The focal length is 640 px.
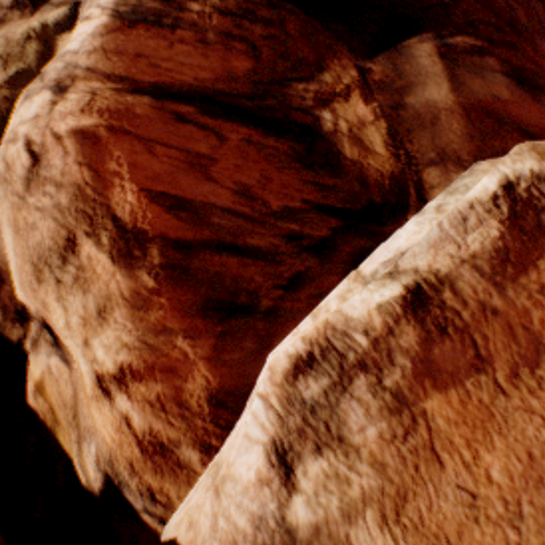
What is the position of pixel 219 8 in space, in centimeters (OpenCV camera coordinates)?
(-73, -371, 869)

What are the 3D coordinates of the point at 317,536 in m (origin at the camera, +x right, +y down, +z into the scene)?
(0.26, 1.50, 3.76)

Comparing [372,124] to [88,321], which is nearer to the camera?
[88,321]

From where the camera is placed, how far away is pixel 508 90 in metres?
8.30

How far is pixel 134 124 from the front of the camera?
6.66m

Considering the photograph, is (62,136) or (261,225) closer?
(62,136)

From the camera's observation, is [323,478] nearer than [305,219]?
Yes

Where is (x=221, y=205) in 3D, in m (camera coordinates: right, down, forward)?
(-0.54, -0.73, 6.75)

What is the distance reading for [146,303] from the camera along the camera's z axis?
20.1ft

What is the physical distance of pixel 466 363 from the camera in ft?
12.9

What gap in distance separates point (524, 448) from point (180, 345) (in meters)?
3.30

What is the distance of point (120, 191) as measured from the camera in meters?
6.27

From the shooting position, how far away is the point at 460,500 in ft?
12.1

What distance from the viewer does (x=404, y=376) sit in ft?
12.8

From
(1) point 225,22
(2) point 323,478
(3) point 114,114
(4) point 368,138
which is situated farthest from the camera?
(1) point 225,22

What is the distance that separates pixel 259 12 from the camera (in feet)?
28.6

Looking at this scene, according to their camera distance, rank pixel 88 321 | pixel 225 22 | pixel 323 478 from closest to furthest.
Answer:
pixel 323 478, pixel 88 321, pixel 225 22

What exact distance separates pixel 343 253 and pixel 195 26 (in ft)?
12.9

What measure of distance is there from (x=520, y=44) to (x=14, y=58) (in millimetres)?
7806

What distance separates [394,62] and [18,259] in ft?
17.9

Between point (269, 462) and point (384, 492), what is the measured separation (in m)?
0.70

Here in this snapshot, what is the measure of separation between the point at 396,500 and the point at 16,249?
5083mm

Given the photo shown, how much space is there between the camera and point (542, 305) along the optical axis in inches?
151
